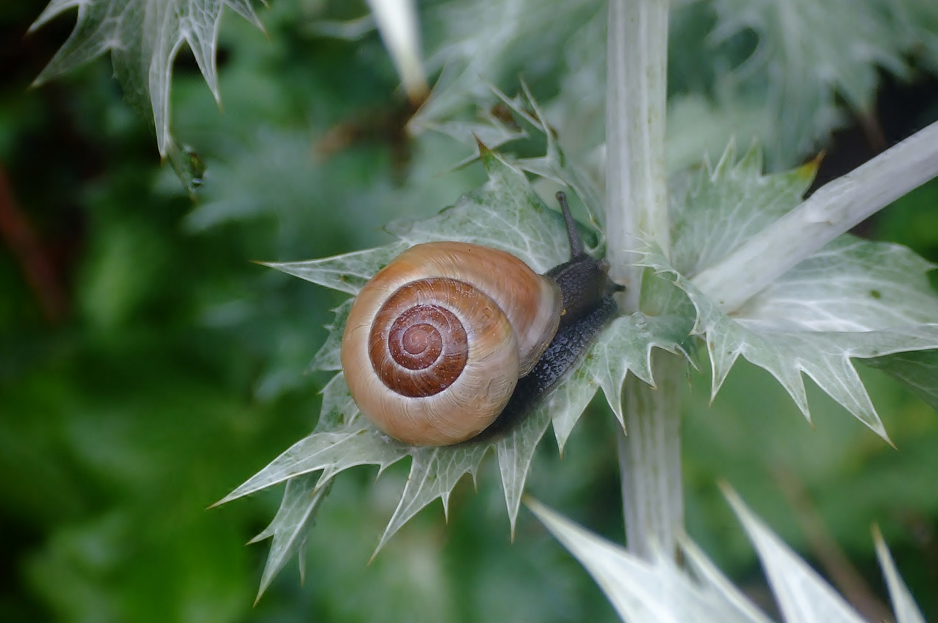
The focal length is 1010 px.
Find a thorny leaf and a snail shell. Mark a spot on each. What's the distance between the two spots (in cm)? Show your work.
Thorny leaf: at (512, 447), depth ≈ 9.0 cm
Snail shell: at (446, 340), depth ≈ 9.3 cm
Difference in the image plane ≈ 1.1 cm
Depth difference = 9.3 − 9.0 = 0.3 cm
Straight-line distance = √(difference in the image plane² + depth difference²) = √(1.1² + 0.3²) = 1.1 cm
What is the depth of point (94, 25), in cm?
8.2
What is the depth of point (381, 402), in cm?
8.9
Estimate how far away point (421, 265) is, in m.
0.091
